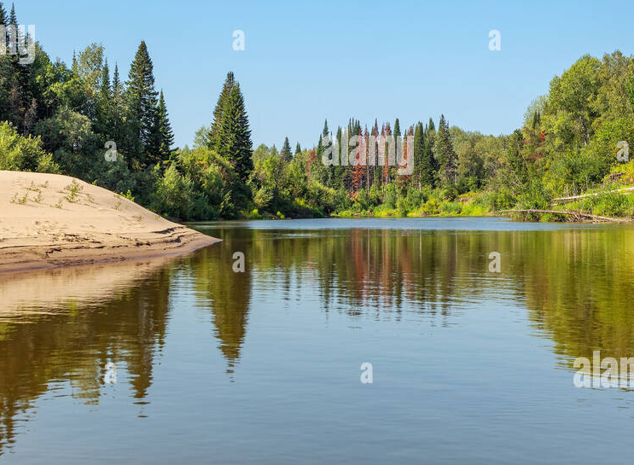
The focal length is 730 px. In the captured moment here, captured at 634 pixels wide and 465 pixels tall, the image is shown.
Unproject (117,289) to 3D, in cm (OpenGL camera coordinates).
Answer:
(-643, -182, -2440)

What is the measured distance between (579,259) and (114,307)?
920 inches

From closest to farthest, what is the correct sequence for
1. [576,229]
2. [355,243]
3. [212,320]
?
1. [212,320]
2. [355,243]
3. [576,229]

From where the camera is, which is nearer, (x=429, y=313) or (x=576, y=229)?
(x=429, y=313)

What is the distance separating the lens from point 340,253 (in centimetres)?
4374

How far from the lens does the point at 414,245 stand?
51.9 meters

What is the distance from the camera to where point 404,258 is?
39.5 m

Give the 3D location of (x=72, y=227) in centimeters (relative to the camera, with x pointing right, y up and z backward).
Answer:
(-1150, 29, -3552)

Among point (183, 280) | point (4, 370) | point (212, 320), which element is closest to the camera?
point (4, 370)

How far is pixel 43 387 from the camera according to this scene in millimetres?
11794

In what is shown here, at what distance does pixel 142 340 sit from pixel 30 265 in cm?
1703

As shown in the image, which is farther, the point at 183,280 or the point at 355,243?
the point at 355,243

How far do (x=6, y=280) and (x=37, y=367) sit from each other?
14.9m

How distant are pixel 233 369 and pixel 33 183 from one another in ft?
101

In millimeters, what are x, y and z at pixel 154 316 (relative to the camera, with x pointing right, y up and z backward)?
(-4064, -2100, -18883)

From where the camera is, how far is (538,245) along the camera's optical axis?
47.1 m

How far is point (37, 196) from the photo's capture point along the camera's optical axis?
124 feet

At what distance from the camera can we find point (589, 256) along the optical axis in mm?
36649

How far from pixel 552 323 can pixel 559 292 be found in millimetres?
6148

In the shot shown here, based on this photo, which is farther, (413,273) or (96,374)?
(413,273)

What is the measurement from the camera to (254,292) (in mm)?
24726

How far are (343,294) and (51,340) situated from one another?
35.3ft

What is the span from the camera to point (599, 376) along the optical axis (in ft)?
39.4
